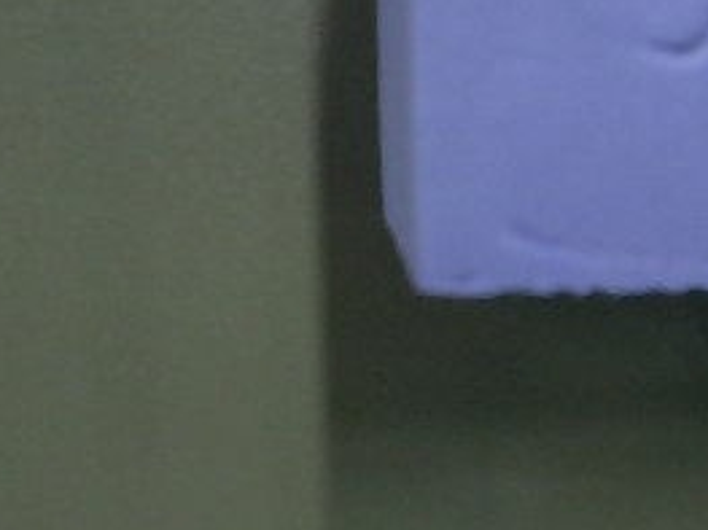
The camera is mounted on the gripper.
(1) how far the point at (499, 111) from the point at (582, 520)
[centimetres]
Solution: 8.4cm.
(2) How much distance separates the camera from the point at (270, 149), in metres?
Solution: 0.155m.
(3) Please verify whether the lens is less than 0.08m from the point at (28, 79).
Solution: No.
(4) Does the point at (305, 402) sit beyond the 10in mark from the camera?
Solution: No.
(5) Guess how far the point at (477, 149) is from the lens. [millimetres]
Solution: 97mm.
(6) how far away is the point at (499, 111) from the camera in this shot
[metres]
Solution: 0.096m.
